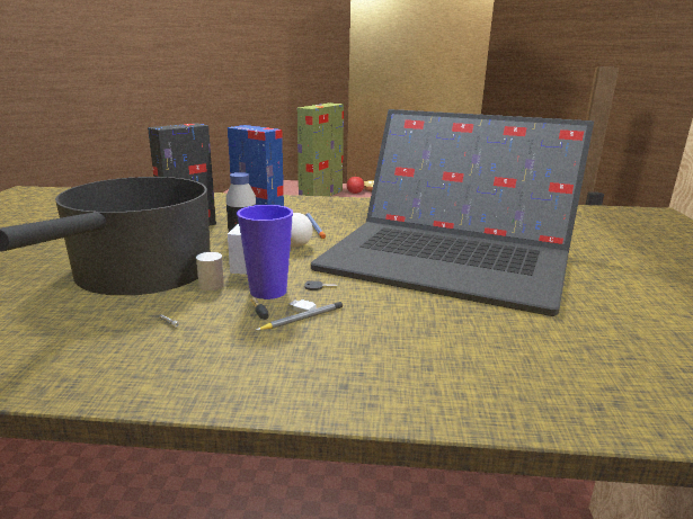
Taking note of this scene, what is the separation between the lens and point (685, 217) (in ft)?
3.571

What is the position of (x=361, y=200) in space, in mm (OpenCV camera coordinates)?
(31, -127, 1165)

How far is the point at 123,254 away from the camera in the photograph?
67.6cm

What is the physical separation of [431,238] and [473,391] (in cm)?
42.1

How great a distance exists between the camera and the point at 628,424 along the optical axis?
475mm

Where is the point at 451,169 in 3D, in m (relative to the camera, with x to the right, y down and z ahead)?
(0.182, -0.157, 0.940)

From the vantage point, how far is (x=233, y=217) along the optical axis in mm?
860

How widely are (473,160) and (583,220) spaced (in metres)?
0.293

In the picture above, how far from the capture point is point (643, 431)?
467mm

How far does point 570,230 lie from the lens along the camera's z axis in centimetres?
86.1

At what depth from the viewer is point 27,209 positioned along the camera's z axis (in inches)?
41.56

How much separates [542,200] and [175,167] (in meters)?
0.613

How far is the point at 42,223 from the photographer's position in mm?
547

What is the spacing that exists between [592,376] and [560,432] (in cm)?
11.0

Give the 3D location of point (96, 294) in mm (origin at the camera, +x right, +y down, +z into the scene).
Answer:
(-333, 46, 699)

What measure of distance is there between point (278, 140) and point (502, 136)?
0.376 meters

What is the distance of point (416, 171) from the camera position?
3.156ft
